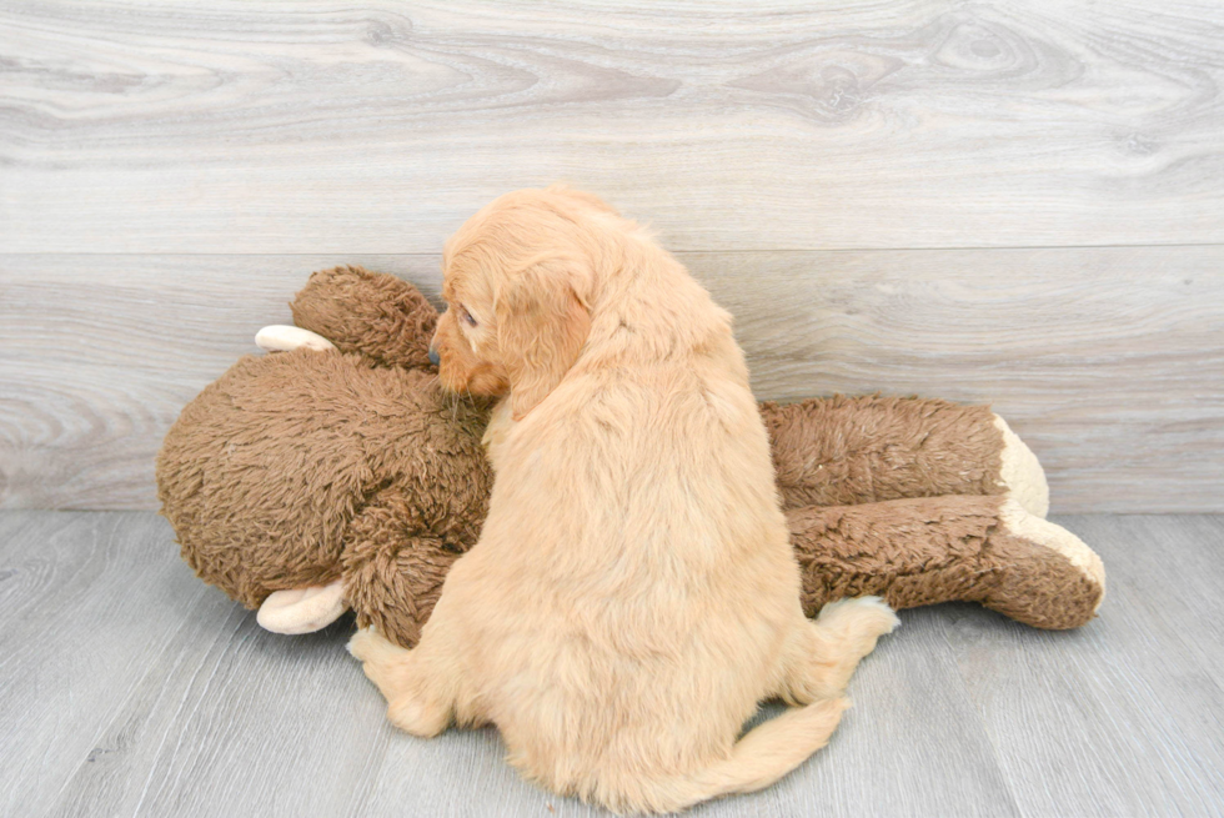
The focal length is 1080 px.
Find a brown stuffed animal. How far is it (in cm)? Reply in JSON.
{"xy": [420, 485], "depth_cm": 57.8}
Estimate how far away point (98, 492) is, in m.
0.74
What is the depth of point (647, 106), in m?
0.62
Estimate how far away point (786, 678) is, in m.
0.55
